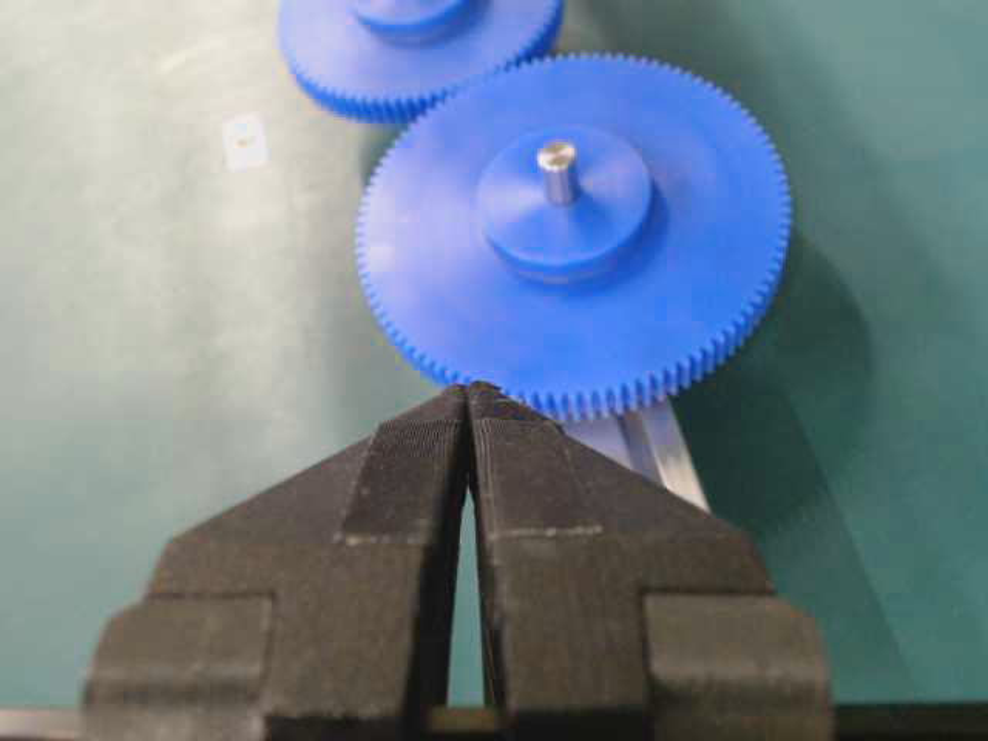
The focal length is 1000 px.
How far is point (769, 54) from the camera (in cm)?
43.6
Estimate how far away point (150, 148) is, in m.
0.47
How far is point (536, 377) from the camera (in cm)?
31.7
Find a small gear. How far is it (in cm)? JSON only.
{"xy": [375, 60], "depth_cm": 39.9}
